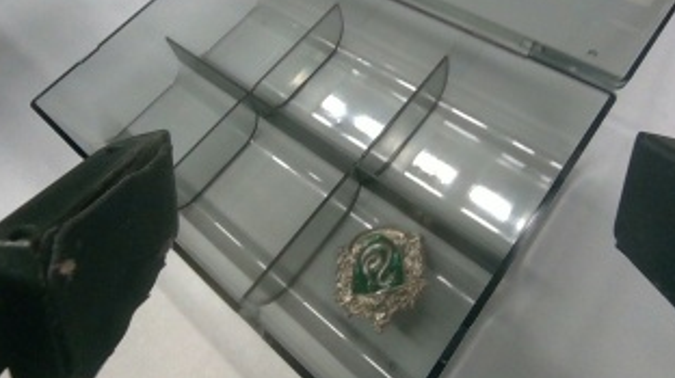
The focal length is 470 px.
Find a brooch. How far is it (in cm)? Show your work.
Pixel: (381, 260)
Edges: (380, 230), (380, 331)
Size in pixels = 331 − 230 = 101 px
True size ≈ 3.6 cm
Depth = focal length × true size ÷ size in pixels = 470 × 3.6 ÷ 101 = 16.8 cm
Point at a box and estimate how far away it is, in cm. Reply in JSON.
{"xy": [377, 63], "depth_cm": 22.3}
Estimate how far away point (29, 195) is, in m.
0.220
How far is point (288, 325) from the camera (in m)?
0.169
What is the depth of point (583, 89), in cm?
15.1
